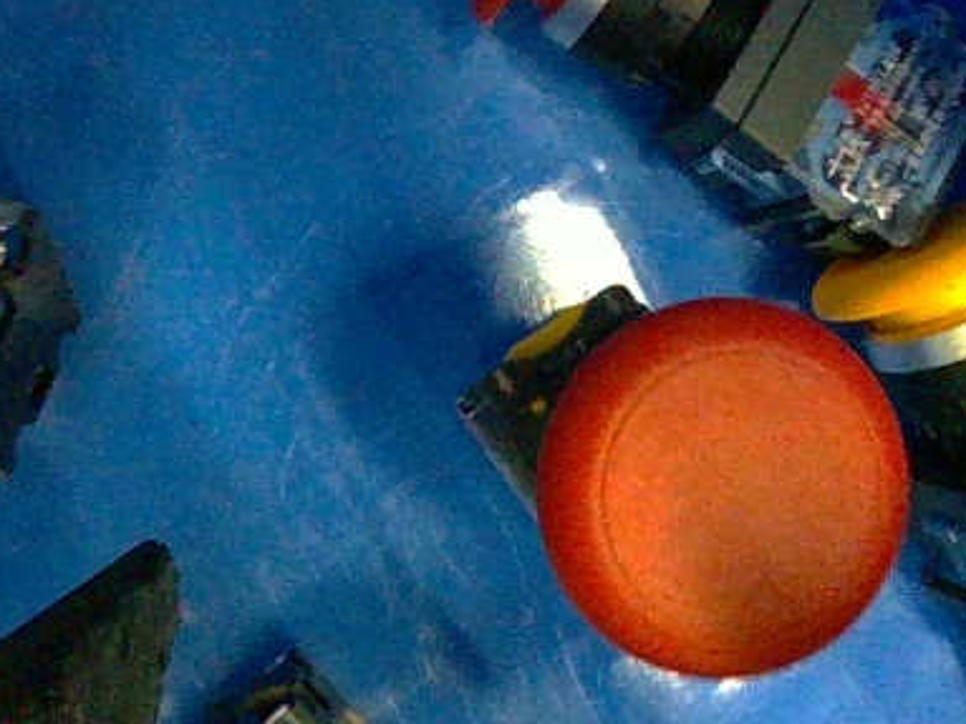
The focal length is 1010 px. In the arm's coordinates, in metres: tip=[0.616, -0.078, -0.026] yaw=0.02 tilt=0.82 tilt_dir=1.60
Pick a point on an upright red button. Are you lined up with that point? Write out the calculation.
Upright red button: pixel (725, 483)
Spot straight below the gripper: (582, 587)
Gap right in the picture ~ 0.012 m
Gap up in the picture ~ 0.009 m
Picture right, in the arm's axes = (cos(yaw), sin(yaw)) = (cos(0.02), sin(0.02)) = (1.000, 0.020)
Picture up, in the arm's axes = (-sin(yaw), cos(yaw)) = (-0.020, 1.000)
Move = gap right * picture right + gap up * picture up = 0.012 * (1.000, 0.020) + 0.009 * (-0.020, 1.000) = (0.012, 0.009) m
Goal = tip + move = (0.616, -0.078) + (0.012, 0.009) = (0.628, -0.069) m
Length of the move = sqrt(0.012**2 + 0.009**2) = 0.015 m
Lined up (within 0.02 m)? 0.015 < 0.02, so yes
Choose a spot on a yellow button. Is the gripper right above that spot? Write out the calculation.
Yellow button: pixel (939, 261)
Spot straight below the gripper: (582, 587)
Gap right in the picture ~ 0.054 m
Gap up in the picture ~ 0.050 m
Picture right, in the arm's axes = (cos(yaw), sin(yaw)) = (cos(0.02), sin(0.02)) = (1.000, 0.020)
Picture up, in the arm's axes = (-sin(yaw), cos(yaw)) = (-0.020, 1.000)
Move = gap right * picture right + gap up * picture up = 0.054 * (1.000, 0.020) + 0.050 * (-0.020, 1.000) = (0.053, 0.051) m
Goal = tip + move = (0.616, -0.078) + (0.053, 0.051) = (0.669, -0.027) m
Length of the move = sqrt(0.053**2 + 0.051**2) = 0.074 m
Lined up (within 0.02 m)? 0.074 >= 0.02, so no
